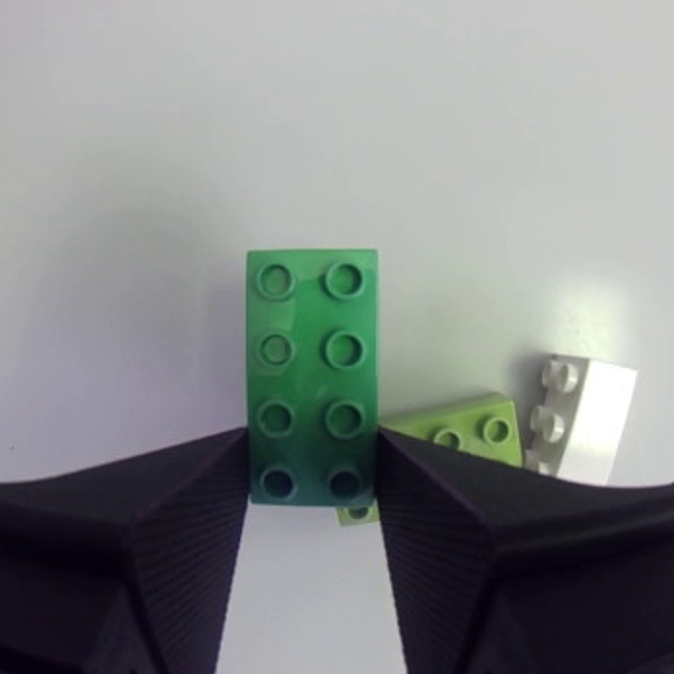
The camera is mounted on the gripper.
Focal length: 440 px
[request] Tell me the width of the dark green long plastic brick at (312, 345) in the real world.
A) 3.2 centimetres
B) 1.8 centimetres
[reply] A)
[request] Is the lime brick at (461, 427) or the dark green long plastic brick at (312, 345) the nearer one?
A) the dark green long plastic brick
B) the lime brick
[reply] A)
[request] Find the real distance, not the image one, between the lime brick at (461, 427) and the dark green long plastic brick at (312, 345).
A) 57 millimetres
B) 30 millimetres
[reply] A)
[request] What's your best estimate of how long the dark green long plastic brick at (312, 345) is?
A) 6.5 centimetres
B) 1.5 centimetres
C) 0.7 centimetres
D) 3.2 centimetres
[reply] A)
